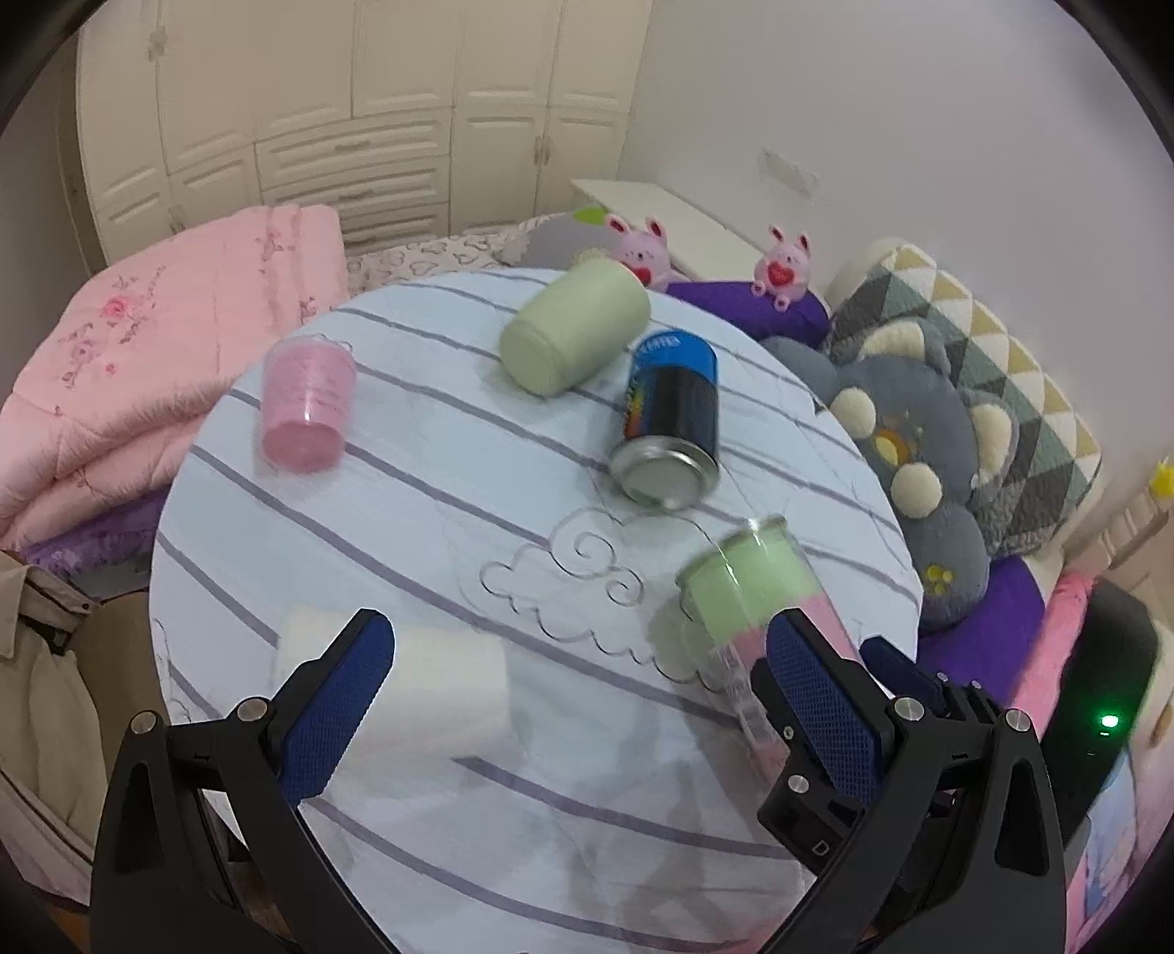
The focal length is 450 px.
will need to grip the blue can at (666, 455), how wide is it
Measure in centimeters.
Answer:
5.7 centimeters.
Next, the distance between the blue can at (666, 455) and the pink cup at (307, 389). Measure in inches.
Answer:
8.4 inches.
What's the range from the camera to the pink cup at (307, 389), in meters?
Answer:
0.234 meters.
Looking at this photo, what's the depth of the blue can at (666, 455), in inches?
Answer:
9.5 inches.
